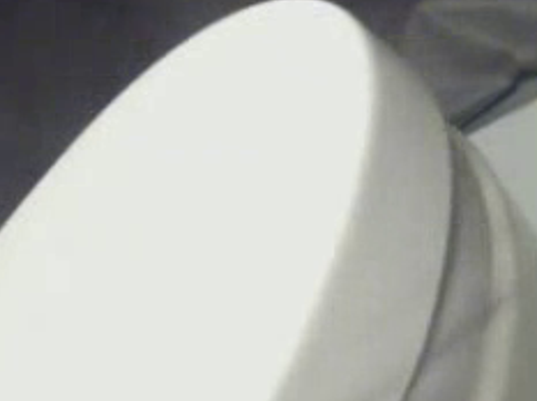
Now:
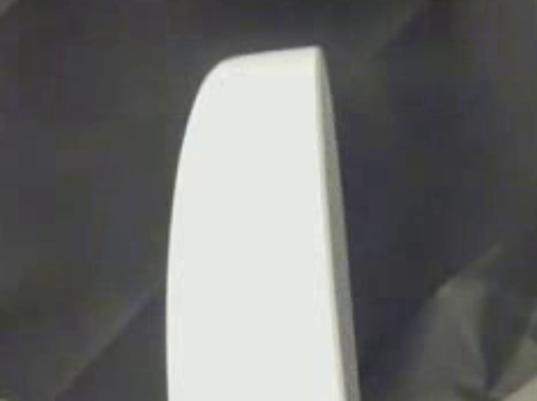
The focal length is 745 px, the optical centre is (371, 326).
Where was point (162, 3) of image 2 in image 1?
out of view
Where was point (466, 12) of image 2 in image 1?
out of view
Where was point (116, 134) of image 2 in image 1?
out of view
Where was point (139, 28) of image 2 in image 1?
out of view
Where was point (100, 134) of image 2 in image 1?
out of view
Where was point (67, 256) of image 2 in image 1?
out of view
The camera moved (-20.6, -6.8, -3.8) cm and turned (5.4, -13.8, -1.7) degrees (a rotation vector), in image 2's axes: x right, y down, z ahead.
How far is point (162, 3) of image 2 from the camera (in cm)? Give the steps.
In image 1: out of view, so can't triangulate
Estimated depth: about 76.4 cm
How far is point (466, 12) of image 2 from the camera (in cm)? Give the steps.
In image 1: out of view, so can't triangulate
Estimated depth: about 86.6 cm
